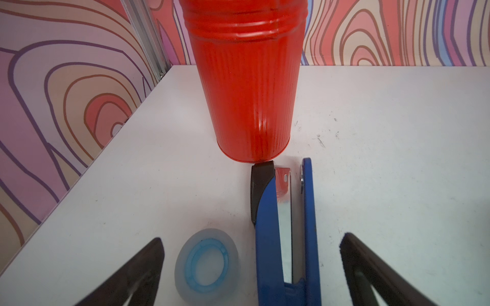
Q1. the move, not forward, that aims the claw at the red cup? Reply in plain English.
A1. The horizontal and vertical correction to target the red cup is 0.00 m right and 0.10 m up.

